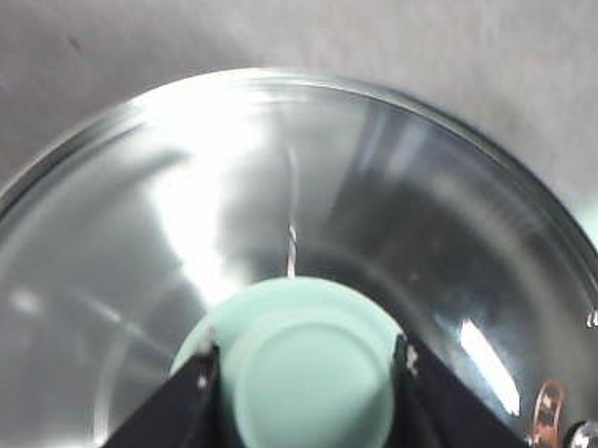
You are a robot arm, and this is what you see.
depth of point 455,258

17.5 cm

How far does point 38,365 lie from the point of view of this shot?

16.0 cm

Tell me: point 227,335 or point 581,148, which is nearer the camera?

point 227,335

